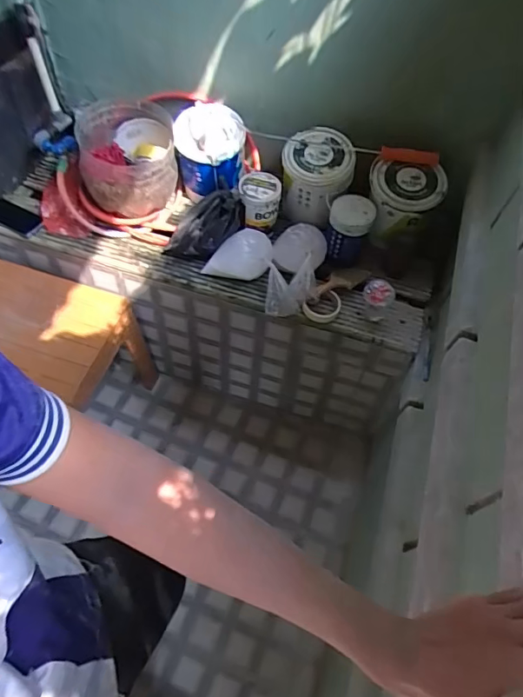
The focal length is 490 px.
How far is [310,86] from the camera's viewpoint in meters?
1.191

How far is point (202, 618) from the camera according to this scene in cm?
136.2

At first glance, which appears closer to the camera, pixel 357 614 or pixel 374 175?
pixel 357 614

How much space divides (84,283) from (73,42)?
622 millimetres

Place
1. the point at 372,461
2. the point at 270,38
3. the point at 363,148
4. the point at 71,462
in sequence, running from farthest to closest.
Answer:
1. the point at 372,461
2. the point at 363,148
3. the point at 270,38
4. the point at 71,462

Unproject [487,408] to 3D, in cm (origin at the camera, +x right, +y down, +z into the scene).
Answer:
(36.0, 9.6, 78.7)

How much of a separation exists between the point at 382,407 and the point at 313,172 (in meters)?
0.702

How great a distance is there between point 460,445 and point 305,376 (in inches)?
26.93

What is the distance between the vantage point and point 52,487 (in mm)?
382

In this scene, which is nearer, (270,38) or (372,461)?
(270,38)

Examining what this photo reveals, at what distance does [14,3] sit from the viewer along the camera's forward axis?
1119 mm

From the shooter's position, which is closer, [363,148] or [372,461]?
[363,148]

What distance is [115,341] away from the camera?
1291 mm

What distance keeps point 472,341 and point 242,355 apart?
2.342 feet

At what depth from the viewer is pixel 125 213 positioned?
4.160 ft

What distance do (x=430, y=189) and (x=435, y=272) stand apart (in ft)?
0.733

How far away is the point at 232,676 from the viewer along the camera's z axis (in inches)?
51.93

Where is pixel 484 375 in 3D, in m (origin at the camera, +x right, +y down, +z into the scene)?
(0.376, 0.046, 0.835)

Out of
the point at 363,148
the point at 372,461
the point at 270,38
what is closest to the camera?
the point at 270,38

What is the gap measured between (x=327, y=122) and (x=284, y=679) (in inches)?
56.70

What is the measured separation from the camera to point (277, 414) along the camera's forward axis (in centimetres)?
169.0

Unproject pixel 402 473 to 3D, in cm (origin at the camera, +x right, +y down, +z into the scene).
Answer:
(30.6, 27.0, 107.3)

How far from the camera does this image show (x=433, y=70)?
1037mm
